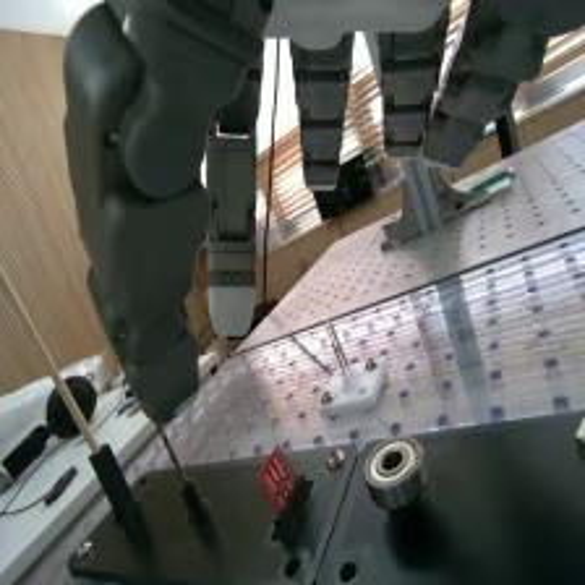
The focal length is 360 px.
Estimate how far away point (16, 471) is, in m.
0.79
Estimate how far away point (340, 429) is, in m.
0.22
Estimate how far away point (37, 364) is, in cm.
219.9
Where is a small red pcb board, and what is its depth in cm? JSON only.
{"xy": [278, 479], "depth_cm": 17.2}
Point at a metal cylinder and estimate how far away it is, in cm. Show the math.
Position in the image: (395, 471)
Edges: (366, 475), (424, 475)
Size in pixels = 424 - 366 = 58 px
Actual size ≈ 2.2 cm
Depth = focal length * actual size / size in pixels = 360 * 2.2 / 58 = 13.7 cm
